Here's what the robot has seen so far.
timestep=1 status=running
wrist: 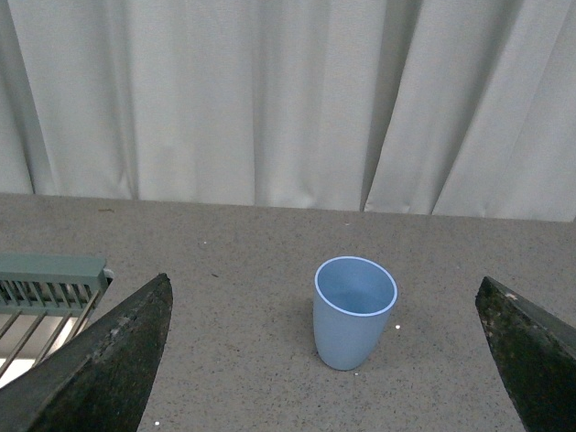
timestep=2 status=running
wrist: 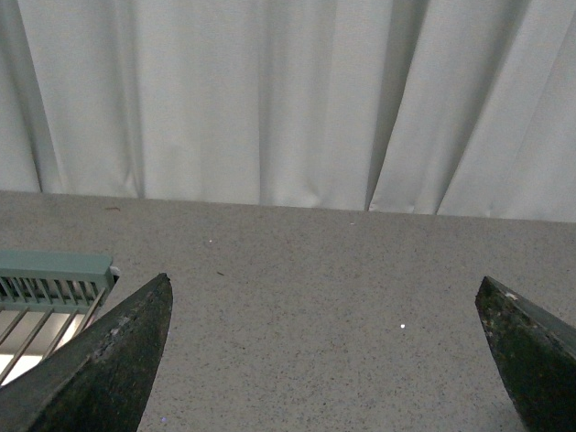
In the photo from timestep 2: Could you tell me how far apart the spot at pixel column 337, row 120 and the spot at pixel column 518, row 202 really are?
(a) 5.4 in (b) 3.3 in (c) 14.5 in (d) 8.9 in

(c)

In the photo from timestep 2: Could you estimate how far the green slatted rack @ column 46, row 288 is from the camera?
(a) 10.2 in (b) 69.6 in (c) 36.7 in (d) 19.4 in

(d)

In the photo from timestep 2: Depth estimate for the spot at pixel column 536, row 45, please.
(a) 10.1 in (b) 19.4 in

(b)

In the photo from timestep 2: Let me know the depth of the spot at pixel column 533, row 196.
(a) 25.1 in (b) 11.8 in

(a)

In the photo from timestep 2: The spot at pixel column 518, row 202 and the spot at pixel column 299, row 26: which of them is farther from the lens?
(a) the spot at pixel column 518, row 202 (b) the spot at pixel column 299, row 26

(a)

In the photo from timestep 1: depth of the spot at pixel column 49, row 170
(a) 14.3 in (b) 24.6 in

(b)

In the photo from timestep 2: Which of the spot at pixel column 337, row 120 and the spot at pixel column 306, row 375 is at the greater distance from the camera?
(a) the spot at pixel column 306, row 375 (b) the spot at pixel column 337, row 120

(b)

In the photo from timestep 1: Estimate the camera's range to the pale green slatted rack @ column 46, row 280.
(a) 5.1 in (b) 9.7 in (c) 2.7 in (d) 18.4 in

(d)

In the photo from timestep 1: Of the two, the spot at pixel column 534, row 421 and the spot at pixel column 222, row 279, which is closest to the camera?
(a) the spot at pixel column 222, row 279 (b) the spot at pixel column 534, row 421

(b)

